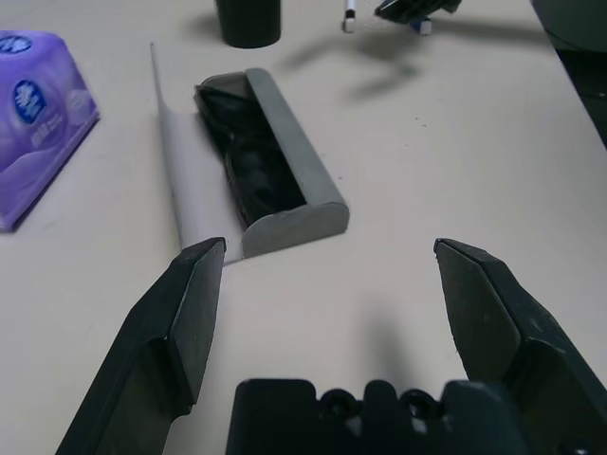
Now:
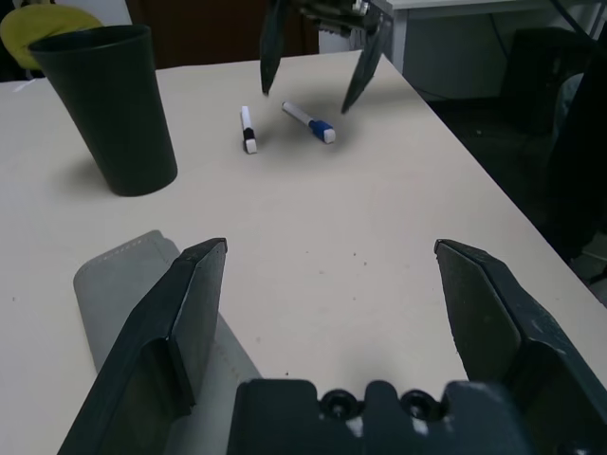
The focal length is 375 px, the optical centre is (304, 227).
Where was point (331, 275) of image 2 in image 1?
[391, 127]
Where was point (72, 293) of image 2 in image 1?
[187, 103]
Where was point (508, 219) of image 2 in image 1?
[572, 118]
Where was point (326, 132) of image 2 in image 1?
[423, 23]
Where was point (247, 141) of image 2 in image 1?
[347, 20]
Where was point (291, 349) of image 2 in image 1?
[345, 165]
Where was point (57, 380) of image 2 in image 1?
[173, 149]
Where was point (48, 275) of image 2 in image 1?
[171, 89]
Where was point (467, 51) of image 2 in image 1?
out of view
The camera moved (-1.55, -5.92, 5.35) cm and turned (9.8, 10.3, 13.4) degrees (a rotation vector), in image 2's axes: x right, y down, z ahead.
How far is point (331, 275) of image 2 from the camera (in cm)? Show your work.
Match in image 1: (391, 127)
Lens distortion: small
Without the rotation = (391, 127) rotated by (-9.8, -10.3, -13.4) degrees = (304, 185)
Parallax in y = 185 - 275 = -90 px
Pixels from centre = 185 - 227 = -42 px
Depth = (focal length * move down - pixels from centre * move ahead) / parallax = (375 * (-5.92) - (-42) * 5.35) / (-90) = (-2220 - (-224.7)) / (-90) = -1995.3 / (-90) = 22.2 cm
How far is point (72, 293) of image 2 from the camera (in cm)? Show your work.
Match in image 1: (187, 103)
Lens distortion: small
Without the rotation = (187, 103) rotated by (-9.8, -10.3, -13.4) degrees = (94, 203)
Parallax in y = 203 - 293 = -90 px
Pixels from centre = 203 - 227 = -24 px
Depth = (focal length * move down - pixels from centre * move ahead) / parallax = (375 * (-5.92) - (-24) * 5.35) / (-90) = (-2220 - (-128.4)) / (-90) = -2091.6 / (-90) = 23.2 cm
